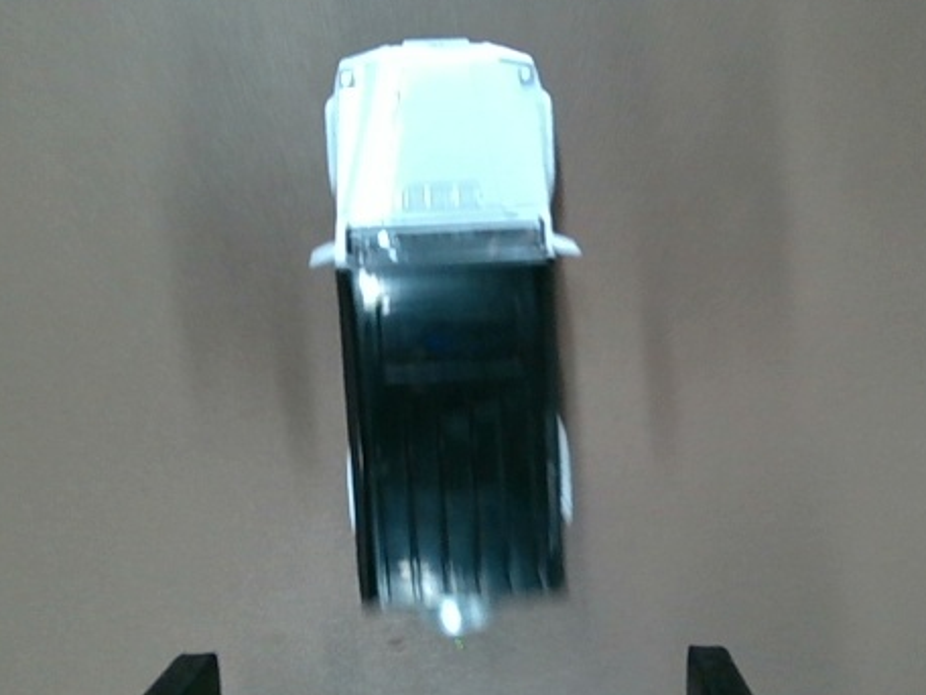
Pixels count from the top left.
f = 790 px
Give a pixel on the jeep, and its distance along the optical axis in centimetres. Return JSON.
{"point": [451, 409], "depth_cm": 16.6}
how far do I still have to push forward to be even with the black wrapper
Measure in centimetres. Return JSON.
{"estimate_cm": null}
